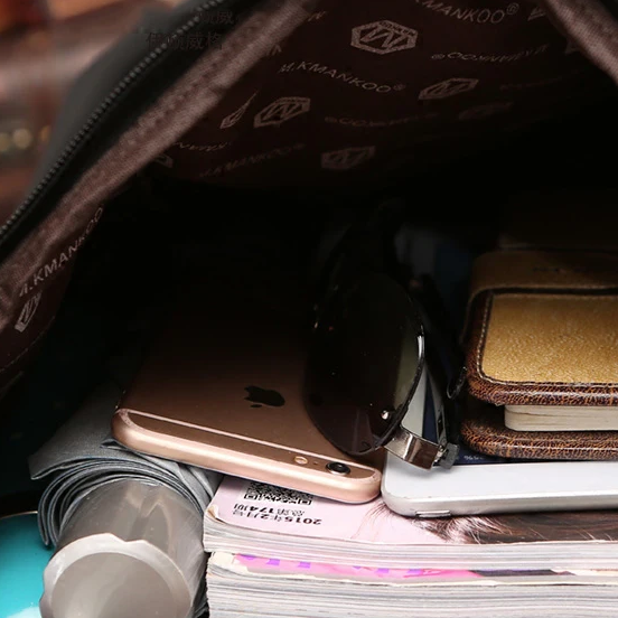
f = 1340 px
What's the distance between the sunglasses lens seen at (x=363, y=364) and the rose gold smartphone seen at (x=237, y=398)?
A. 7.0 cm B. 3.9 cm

B

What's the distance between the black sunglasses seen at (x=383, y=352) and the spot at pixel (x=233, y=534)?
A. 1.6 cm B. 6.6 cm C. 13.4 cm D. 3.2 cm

B

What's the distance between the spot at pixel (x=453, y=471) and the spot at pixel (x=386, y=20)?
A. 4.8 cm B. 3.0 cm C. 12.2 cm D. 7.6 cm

C

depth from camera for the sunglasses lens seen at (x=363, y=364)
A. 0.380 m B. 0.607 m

A

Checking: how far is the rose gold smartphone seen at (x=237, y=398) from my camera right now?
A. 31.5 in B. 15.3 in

B

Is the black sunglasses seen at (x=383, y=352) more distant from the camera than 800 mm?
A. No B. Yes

A

